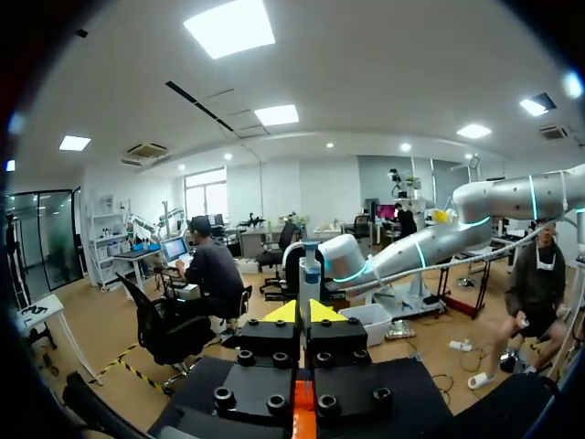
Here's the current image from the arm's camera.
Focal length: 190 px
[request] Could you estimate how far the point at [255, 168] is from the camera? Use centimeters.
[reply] It's roughly 498.0 cm from the lens.
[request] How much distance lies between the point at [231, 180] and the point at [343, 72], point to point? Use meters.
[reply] Looks like 4.261 m.
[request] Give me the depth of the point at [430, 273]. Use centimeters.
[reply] 277.5 cm, roughly.
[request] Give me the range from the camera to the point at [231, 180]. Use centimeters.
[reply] Its depth is about 505.8 cm.
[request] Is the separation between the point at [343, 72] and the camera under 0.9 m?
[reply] No
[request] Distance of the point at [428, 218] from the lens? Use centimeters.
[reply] The camera is 446.0 cm from the point at [428, 218].
